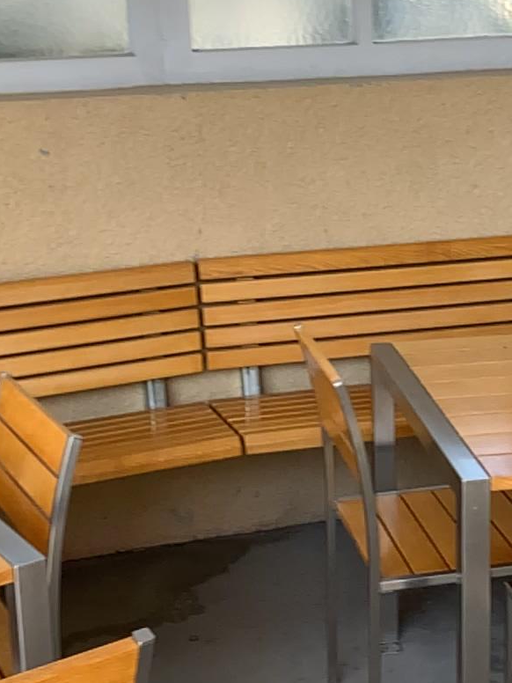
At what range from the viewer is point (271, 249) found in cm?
387

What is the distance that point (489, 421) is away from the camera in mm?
2589

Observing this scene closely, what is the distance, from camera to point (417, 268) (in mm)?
3925

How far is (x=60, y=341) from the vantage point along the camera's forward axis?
12.1 feet

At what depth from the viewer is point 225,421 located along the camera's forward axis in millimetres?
3590

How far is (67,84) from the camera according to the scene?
373 cm

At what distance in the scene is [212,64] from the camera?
12.7ft

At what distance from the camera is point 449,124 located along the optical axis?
12.9 feet

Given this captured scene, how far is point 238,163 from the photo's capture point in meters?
3.84
